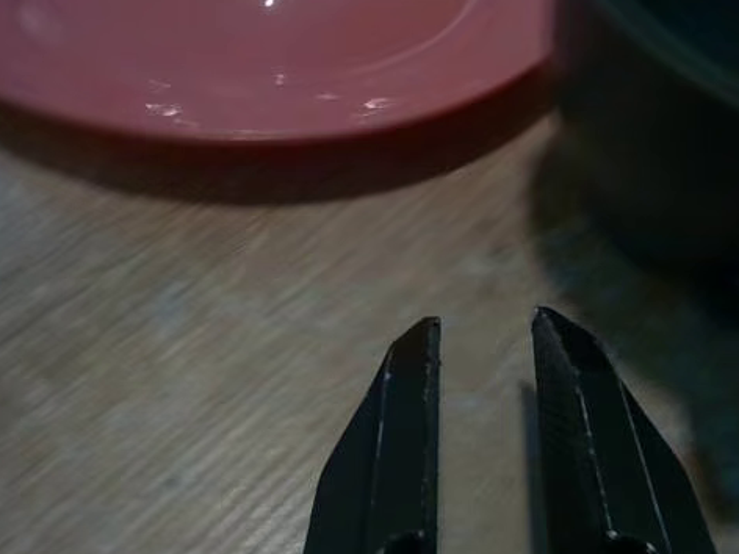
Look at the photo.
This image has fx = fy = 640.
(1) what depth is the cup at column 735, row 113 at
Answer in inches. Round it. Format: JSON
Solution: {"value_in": 3}
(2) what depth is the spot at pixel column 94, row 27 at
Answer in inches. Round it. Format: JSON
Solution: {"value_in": 7}
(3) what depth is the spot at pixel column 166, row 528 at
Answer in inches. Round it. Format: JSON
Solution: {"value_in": 5}
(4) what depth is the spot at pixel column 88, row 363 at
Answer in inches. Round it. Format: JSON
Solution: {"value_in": 5}
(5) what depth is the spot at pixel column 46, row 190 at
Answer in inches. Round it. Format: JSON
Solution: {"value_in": 6}
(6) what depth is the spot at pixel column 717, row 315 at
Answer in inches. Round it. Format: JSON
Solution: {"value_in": 5}
